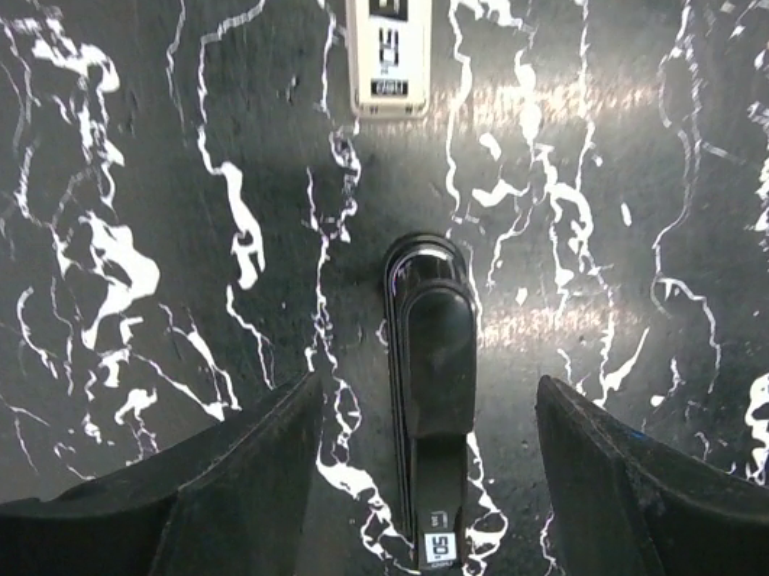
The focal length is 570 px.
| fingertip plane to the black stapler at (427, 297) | 4.8 cm |
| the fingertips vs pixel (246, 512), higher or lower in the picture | higher |
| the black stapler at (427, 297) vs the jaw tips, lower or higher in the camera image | higher |
